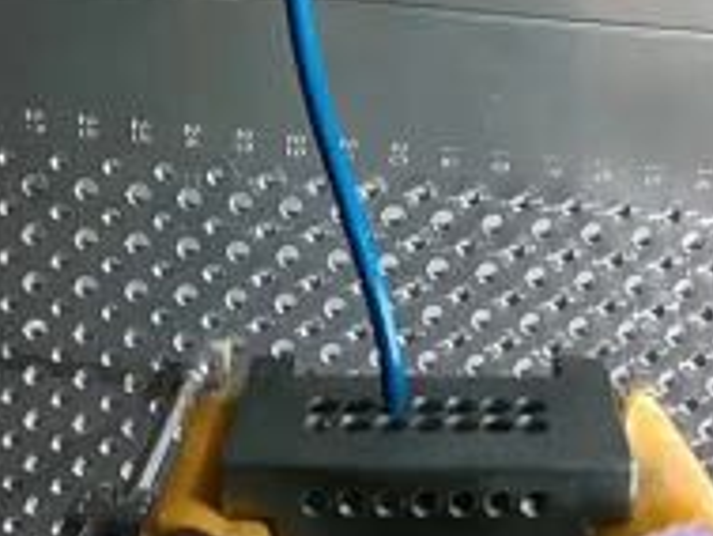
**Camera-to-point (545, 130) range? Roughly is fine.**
Point (545, 130) sits 0.43 meters from the camera.

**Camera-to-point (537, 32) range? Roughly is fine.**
Point (537, 32) sits 0.42 meters from the camera.

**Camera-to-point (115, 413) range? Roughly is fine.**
Point (115, 413) sits 0.48 meters from the camera.

